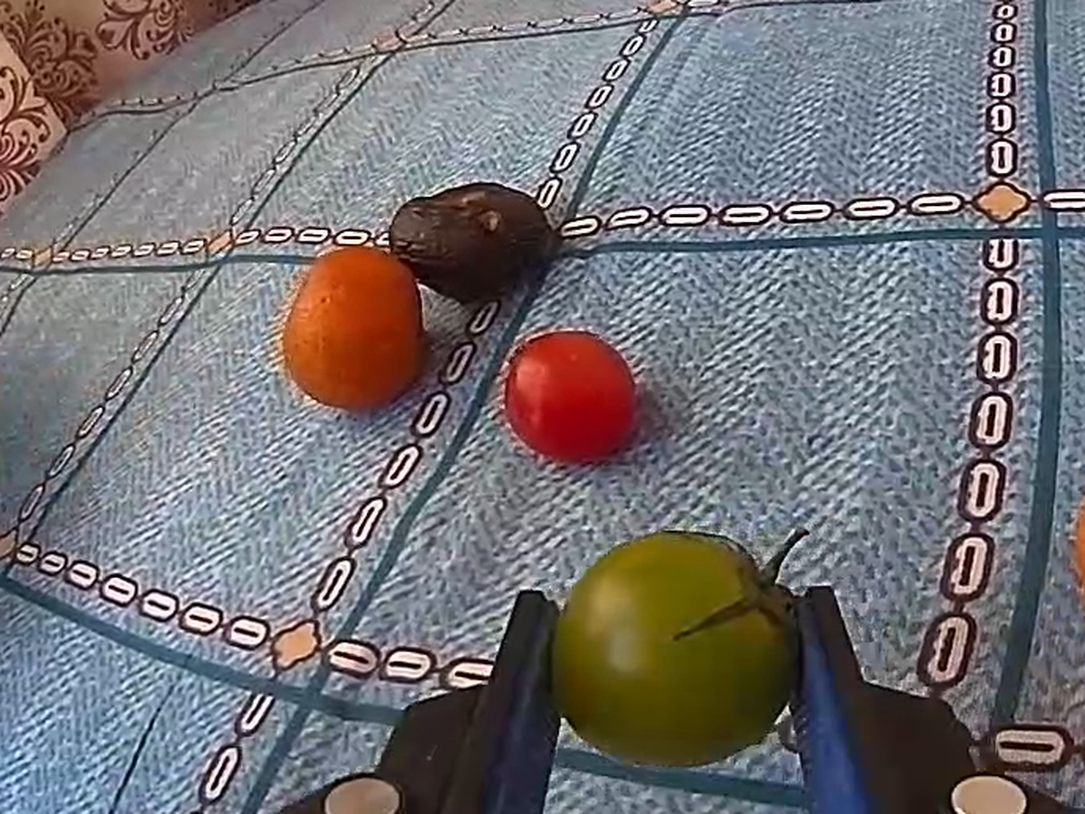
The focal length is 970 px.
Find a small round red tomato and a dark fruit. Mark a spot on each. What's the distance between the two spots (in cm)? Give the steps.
Small round red tomato: at (573, 394), depth: about 18.6 cm
Dark fruit: at (468, 246), depth: about 22.9 cm
Difference in the image plane: about 4.6 cm
Depth difference = 22.9 - 18.6 = 4.3 cm
Distance = sqrt(difference in the image plane^2 + depth difference^2) = sqrt(4.6^2 + 4.3^2) = 6.3 cm
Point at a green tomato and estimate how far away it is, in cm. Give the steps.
Position in the image: (679, 636)
Edges: (555, 640), (795, 656)
Size in pixels = sqrt((795 - 555)^2 + (656 - 640)^2) = 241 px
True size: about 2.7 cm
Depth = focal length * true size / size in pixels = 970 * 2.7 / 241 = 10.9 cm
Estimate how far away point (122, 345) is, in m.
0.285
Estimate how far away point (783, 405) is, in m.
0.190
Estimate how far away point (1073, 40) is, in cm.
24.9
